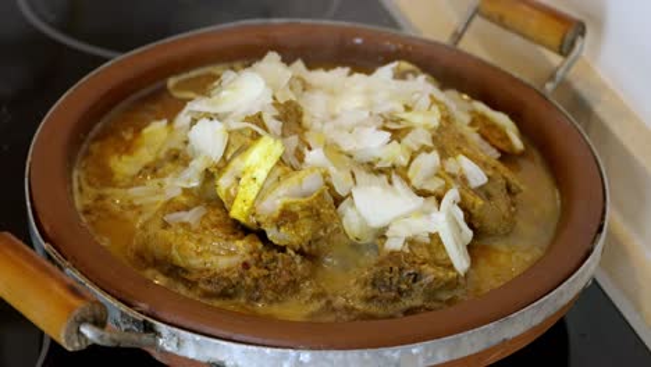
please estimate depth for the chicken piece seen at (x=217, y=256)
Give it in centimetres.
60.4 cm
